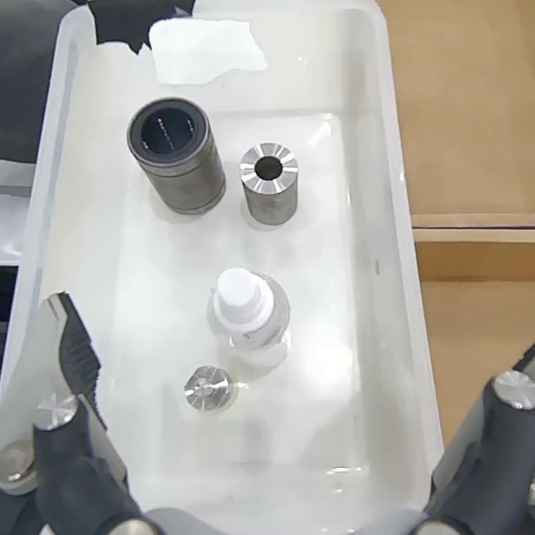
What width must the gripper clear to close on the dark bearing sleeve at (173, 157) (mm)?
I'd put it at 48 mm.
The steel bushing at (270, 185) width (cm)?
Somewhere near 3.5 cm.
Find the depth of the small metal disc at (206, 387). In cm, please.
The small metal disc at (206, 387) sits about 23.0 cm away.
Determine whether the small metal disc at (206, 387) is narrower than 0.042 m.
yes
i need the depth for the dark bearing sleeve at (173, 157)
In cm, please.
Roughly 24.9 cm from the viewpoint.
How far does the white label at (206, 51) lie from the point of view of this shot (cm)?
28.0 cm.
